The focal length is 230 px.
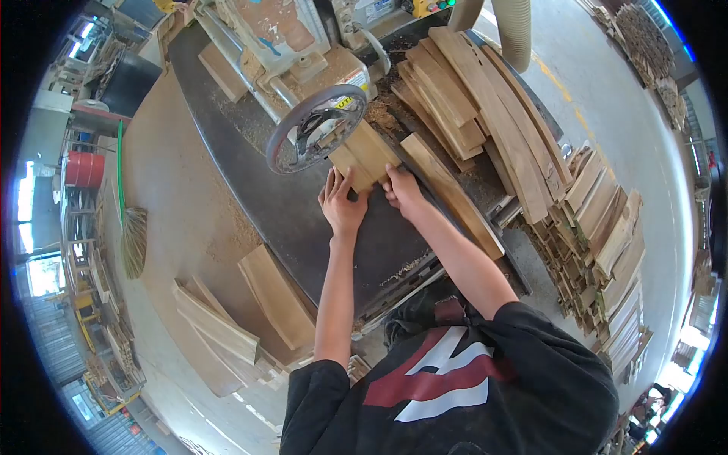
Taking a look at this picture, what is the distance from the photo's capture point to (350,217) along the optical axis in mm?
506

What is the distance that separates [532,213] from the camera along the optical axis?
403 millimetres

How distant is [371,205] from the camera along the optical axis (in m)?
0.581

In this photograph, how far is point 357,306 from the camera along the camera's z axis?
573mm

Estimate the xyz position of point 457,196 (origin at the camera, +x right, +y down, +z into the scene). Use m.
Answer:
(0.189, -0.054, 0.482)

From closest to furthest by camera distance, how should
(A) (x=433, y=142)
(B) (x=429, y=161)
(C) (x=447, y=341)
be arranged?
(C) (x=447, y=341) → (B) (x=429, y=161) → (A) (x=433, y=142)

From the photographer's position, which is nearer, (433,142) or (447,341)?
(447,341)

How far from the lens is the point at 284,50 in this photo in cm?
30.7

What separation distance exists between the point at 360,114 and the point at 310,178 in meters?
0.231

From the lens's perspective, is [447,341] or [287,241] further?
[287,241]

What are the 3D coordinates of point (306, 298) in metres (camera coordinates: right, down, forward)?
(-0.173, 0.208, 0.591)

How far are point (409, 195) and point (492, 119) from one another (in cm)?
24.2

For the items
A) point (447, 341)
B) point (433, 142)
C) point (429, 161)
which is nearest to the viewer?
point (447, 341)

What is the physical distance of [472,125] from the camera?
428 mm

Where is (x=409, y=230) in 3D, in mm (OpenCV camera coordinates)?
(95, 23, 566)

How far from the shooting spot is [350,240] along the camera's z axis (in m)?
0.505

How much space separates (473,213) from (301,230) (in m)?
0.417

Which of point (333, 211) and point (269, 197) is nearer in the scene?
point (333, 211)

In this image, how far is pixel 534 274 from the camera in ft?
4.235

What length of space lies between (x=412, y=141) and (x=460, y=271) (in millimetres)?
286

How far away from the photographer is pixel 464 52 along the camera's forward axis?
38.9 cm

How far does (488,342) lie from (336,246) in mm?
357

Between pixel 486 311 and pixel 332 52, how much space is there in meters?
0.576
